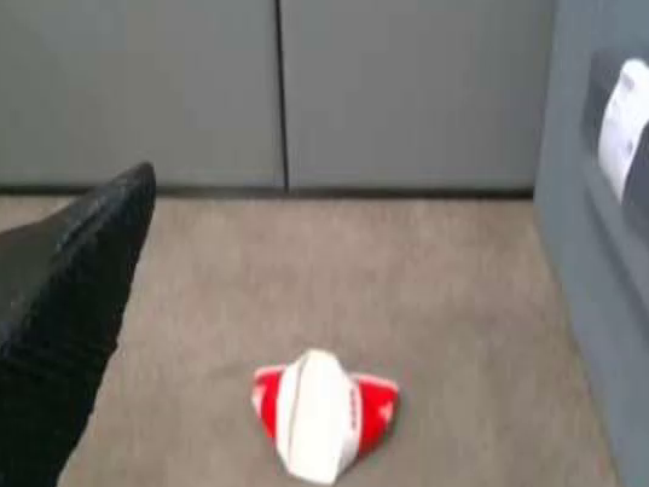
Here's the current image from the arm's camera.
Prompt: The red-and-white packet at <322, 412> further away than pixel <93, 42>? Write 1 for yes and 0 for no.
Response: 0

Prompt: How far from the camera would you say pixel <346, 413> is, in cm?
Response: 64.6 cm.

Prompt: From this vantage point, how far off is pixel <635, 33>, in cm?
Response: 63.7 cm.

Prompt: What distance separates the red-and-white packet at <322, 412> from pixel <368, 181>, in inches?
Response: 16.8 in.

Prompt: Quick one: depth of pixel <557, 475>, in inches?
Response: 24.9 in.

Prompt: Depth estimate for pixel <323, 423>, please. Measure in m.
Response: 0.641 m.

